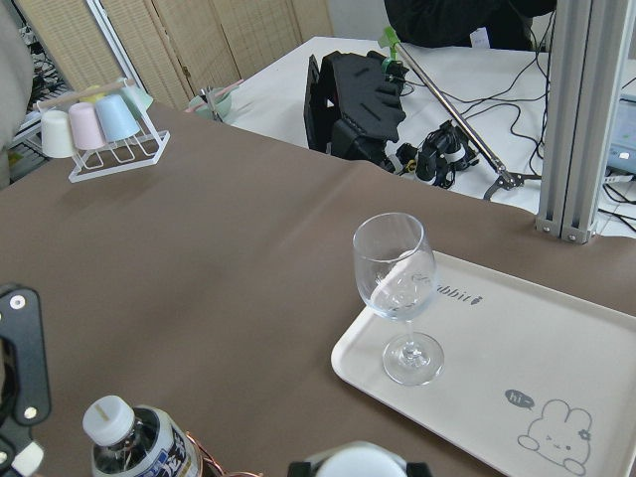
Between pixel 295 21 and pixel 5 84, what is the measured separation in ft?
4.607

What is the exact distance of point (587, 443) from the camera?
424mm

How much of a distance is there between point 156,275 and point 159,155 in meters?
0.416

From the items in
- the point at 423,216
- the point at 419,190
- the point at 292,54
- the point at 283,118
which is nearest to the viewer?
the point at 423,216

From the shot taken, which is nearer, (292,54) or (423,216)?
(423,216)

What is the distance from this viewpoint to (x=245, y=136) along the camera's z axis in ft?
3.432

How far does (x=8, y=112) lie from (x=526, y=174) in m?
1.659

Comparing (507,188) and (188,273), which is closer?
(188,273)

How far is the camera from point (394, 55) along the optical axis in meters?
1.270

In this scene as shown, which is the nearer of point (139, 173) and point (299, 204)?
point (299, 204)

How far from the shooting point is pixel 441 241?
0.657m

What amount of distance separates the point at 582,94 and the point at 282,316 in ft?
1.445

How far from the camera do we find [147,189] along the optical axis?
982 millimetres

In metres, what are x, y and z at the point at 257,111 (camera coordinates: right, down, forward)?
(-0.183, -0.374, 1.373)

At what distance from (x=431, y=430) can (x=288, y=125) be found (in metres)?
0.958

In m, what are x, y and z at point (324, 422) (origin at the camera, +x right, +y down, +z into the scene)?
(0.006, 0.204, 0.504)

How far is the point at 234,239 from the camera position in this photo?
781 millimetres

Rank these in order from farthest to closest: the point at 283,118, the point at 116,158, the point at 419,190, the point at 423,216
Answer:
the point at 283,118
the point at 116,158
the point at 419,190
the point at 423,216

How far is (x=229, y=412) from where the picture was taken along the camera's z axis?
1.777 ft

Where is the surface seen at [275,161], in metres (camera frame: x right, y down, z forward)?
(-0.088, -0.154, 0.936)

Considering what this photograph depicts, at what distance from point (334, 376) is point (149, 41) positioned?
1.660m

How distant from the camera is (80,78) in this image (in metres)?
1.733

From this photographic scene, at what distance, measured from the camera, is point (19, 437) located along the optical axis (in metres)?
0.198
